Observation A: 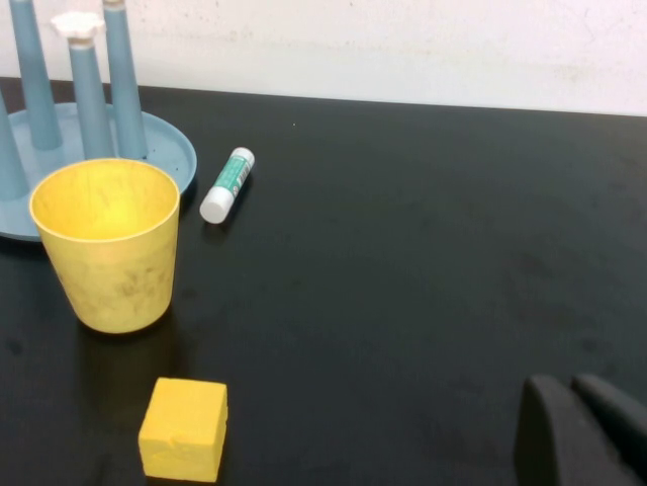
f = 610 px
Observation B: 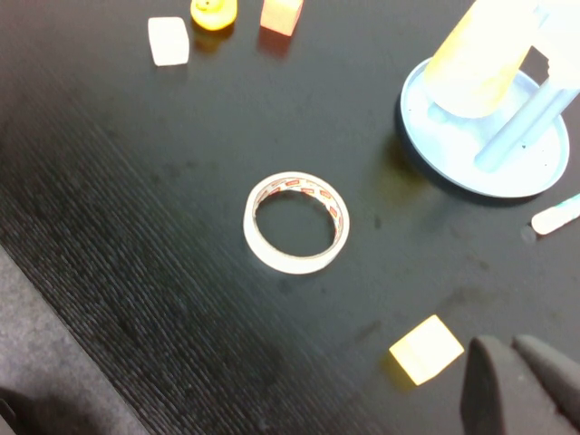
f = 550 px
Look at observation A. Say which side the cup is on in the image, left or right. left
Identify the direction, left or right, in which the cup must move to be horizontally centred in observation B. left
